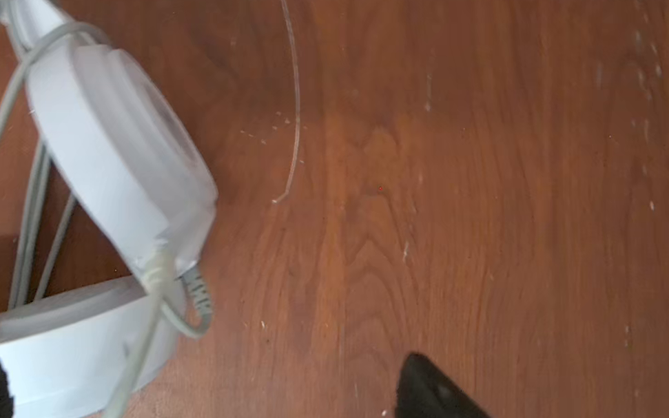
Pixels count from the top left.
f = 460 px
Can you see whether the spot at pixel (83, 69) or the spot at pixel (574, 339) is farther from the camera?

the spot at pixel (574, 339)

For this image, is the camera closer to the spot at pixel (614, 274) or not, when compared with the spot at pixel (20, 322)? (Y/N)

N

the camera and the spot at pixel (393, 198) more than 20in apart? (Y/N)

N

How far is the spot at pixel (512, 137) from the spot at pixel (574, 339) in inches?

3.9in

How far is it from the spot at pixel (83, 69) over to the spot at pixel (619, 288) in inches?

11.2in

